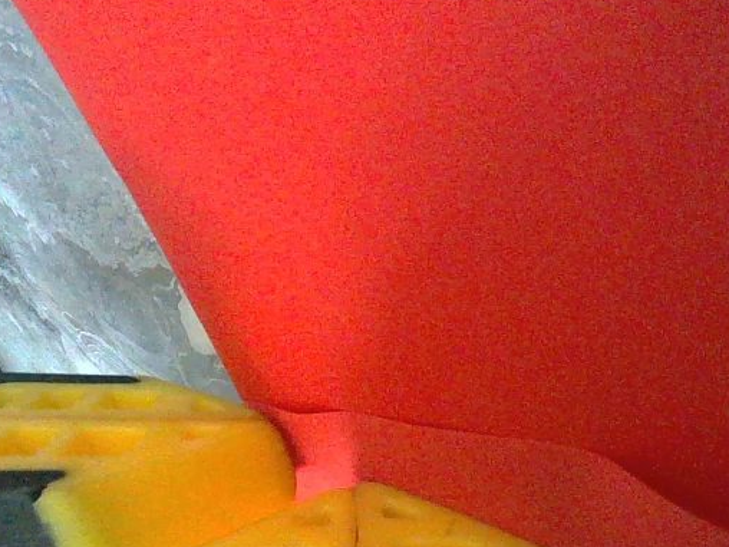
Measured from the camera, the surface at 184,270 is 10.0 cm away.
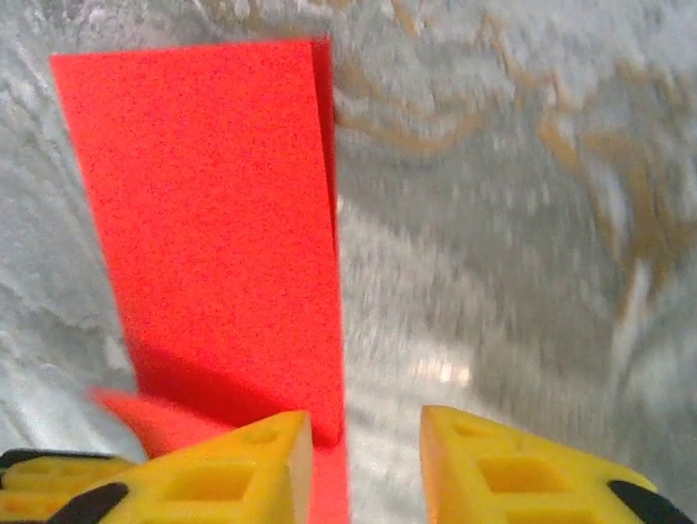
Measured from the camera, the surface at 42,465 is 18.7 cm away.
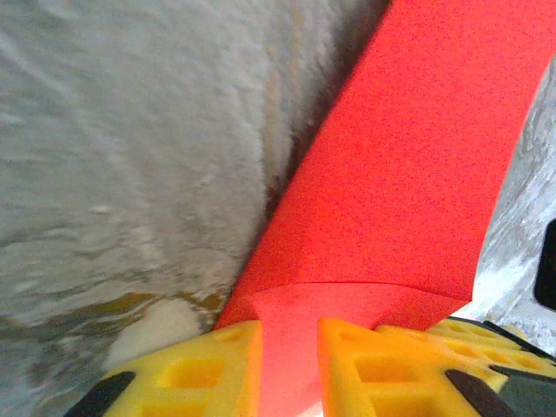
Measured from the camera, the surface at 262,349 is 9.5 cm away.
